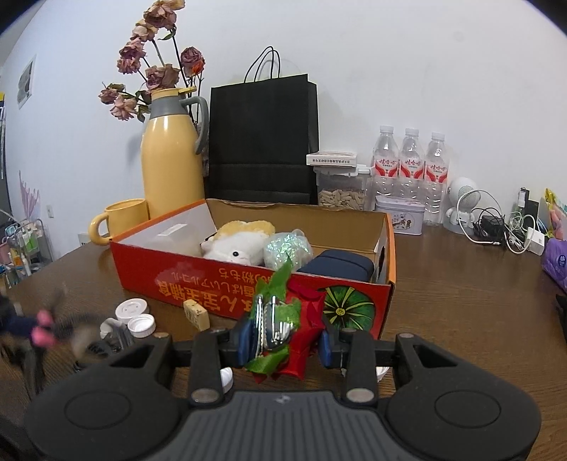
Is the gap between the camera and pixel x=435, y=292 smaller than 24in? Write 1 for yes and 0 for no. -> 1
what is distance of pixel x=81, y=132 to the camera -> 32.6in
Which would the camera see as farther away: pixel x=413, y=115 or pixel x=275, y=404? -> pixel x=413, y=115
